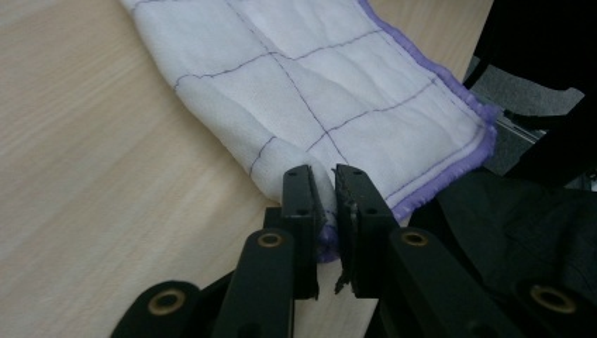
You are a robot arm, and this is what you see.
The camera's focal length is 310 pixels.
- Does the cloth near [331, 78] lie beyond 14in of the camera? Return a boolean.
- False
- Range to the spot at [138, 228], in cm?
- Roughly 10.0cm.
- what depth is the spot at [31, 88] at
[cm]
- Close to 11.6cm.
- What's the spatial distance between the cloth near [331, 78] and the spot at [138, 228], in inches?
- Straight line: 4.5in.
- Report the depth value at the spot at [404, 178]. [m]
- The depth is 0.130m.
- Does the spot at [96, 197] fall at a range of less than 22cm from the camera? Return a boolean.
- True
